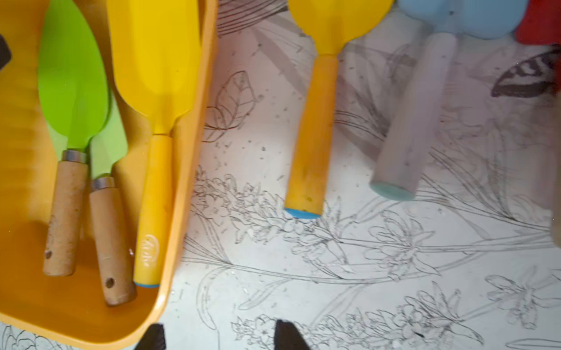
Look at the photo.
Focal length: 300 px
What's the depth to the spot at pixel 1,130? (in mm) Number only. 187
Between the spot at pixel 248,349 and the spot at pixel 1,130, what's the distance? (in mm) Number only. 246
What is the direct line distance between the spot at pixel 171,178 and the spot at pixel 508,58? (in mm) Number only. 239
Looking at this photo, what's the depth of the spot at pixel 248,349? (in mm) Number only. 234
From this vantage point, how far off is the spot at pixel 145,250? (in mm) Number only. 193
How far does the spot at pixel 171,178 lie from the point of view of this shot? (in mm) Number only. 211
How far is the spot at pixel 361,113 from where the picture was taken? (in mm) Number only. 228
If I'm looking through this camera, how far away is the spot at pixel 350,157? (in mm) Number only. 229
